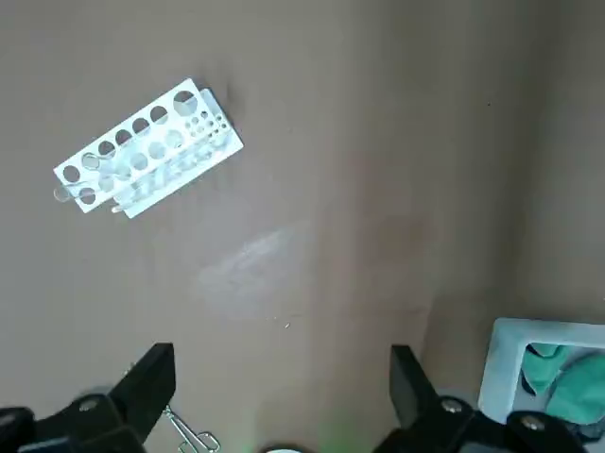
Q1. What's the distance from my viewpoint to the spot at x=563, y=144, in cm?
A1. It's about 55.9 centimeters away.

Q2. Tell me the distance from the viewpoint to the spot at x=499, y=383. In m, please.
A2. It's about 0.599 meters away.

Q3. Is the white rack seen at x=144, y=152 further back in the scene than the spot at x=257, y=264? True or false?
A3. False

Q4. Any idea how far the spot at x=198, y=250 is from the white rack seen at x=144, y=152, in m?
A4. Roughly 0.191 meters in a straight line.

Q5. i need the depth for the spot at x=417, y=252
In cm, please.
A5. Depth: 60.2 centimeters.

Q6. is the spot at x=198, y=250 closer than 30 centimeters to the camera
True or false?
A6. False

